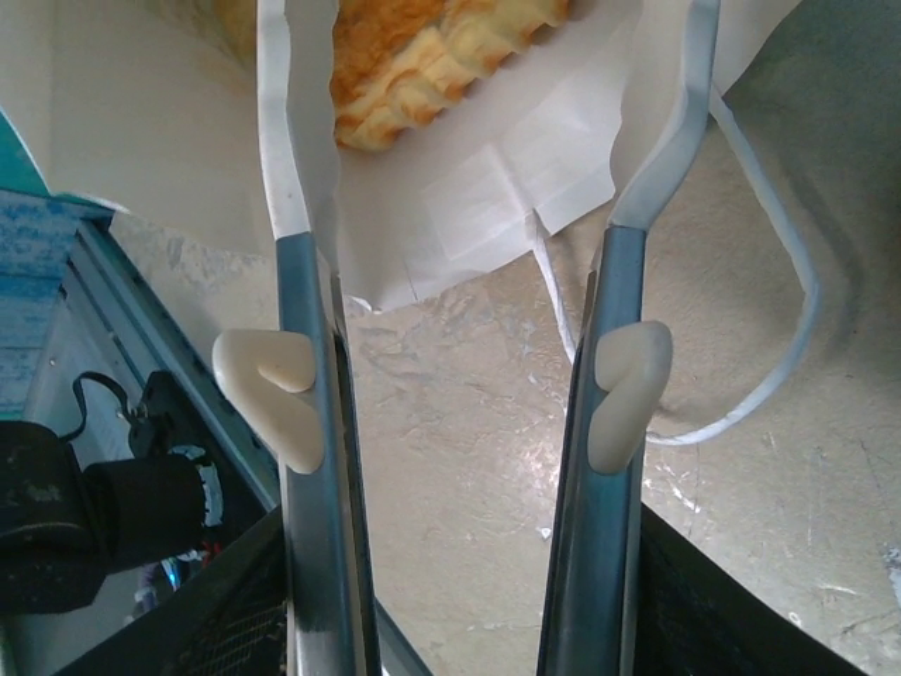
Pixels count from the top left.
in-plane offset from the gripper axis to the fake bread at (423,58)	14 mm to the left; 70 mm up
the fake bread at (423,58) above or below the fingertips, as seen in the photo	above
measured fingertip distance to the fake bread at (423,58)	170 mm
